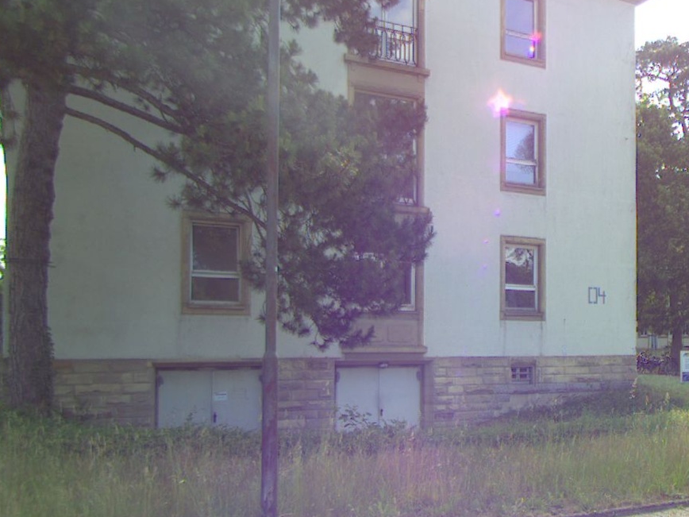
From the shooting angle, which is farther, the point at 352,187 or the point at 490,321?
the point at 490,321

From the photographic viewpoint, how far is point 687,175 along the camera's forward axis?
34.6m

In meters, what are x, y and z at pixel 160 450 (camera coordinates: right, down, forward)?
(-1.93, 1.99, 8.67)

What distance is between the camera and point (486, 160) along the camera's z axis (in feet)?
70.4

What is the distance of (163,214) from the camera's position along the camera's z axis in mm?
18263

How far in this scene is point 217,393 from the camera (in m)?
18.7

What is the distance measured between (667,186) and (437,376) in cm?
1891

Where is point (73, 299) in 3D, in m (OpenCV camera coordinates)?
(-5.57, 0.86, 17.52)

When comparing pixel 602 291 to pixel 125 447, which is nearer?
pixel 125 447

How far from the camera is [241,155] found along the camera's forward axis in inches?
336

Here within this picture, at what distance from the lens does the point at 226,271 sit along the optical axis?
18939 mm

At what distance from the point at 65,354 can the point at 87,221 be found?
2.74 m

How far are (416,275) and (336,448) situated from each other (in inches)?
495

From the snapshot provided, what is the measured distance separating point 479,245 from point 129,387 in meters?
9.43

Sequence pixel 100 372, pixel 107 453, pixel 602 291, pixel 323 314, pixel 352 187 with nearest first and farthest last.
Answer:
pixel 107 453
pixel 352 187
pixel 323 314
pixel 100 372
pixel 602 291

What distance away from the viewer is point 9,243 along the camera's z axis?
44.4 ft

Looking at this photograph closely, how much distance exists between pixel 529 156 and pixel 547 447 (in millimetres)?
14846

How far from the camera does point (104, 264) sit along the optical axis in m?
17.8

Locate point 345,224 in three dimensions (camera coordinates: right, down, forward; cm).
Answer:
(6, -56, 1397)

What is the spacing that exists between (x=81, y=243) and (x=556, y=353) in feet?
41.2

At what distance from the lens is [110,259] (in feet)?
58.5

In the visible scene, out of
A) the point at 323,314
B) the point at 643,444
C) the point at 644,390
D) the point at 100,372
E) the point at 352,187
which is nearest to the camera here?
the point at 643,444

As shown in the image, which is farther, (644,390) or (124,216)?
(644,390)
